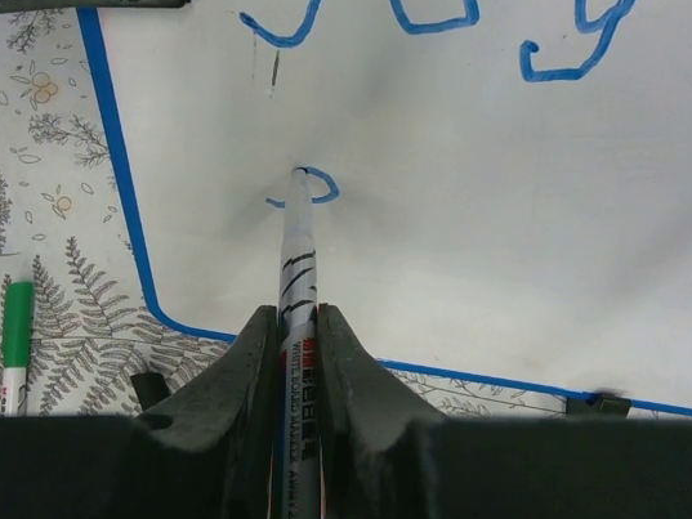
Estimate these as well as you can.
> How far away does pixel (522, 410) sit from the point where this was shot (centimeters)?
28.4 cm, roughly.
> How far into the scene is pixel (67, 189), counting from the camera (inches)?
I'd estimate 11.0 in.
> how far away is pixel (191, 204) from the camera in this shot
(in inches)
Estimated at 7.6 in.
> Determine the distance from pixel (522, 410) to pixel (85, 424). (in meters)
Somewhere around 0.279 m.
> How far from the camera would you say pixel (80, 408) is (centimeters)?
About 26.4 cm.
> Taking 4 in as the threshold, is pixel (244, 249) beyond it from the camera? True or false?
true
